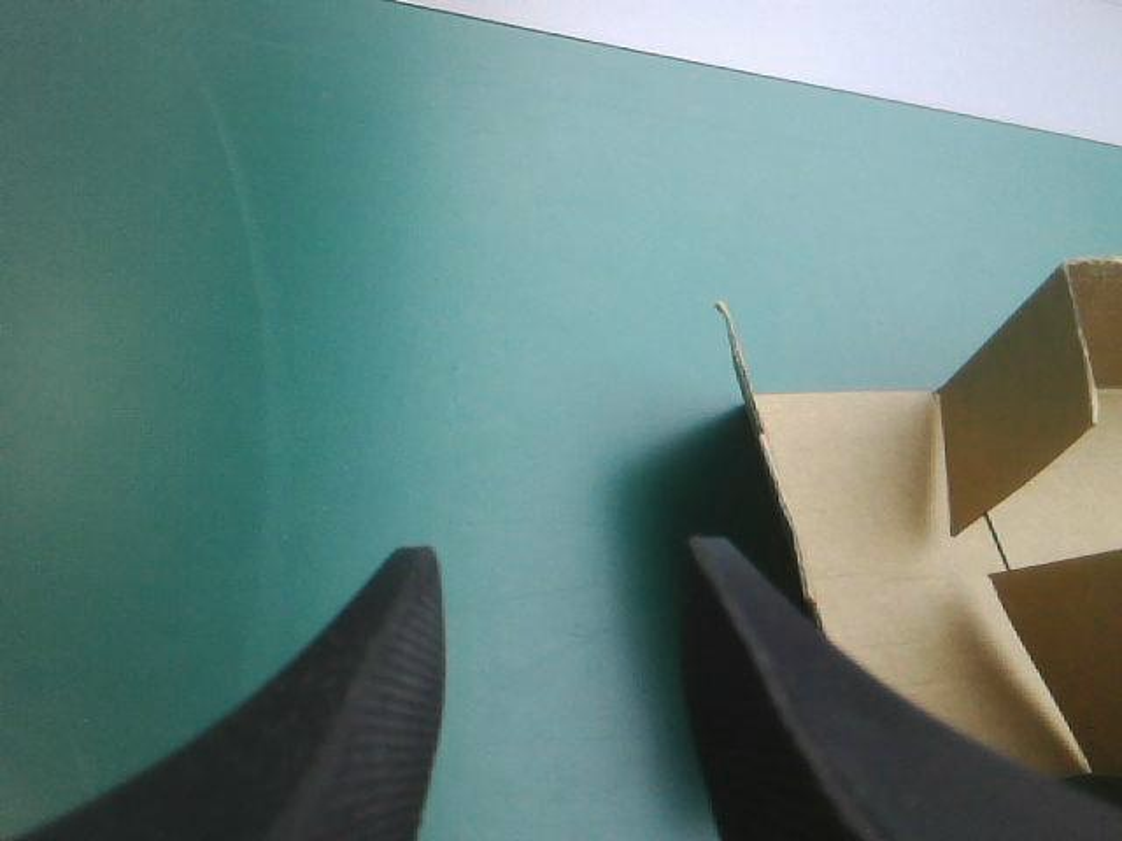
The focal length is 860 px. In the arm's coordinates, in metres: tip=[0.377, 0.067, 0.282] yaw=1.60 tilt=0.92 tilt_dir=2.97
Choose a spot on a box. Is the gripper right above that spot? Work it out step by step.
Box: pixel (952, 512)
Going straight down, the gripper lands at: (416, 769)
Offset right in the image ≈ 0.216 m
Offset up in the image ≈ 0.100 m
Image right, in the arm's axes = (cos(yaw), sin(yaw)) = (cos(1.60), sin(1.60)) = (-0.029, 1.000)
Image up, in the arm's axes = (-sin(yaw), cos(yaw)) = (-1.000, -0.029)
Move = offset right × image right + offset up × image up = 0.216 × (-0.029, 1.000) + 0.100 × (-1.000, -0.029) = (-0.106, 0.213) m
Target = tip + move = (0.377, 0.067) + (-0.106, 0.213) = (0.271, 0.280) m
Length of the move = √((-0.106)² + 0.213²) = 0.238 m
Lined up (within 0.02 m)? 0.238 ≥ 0.02, so no
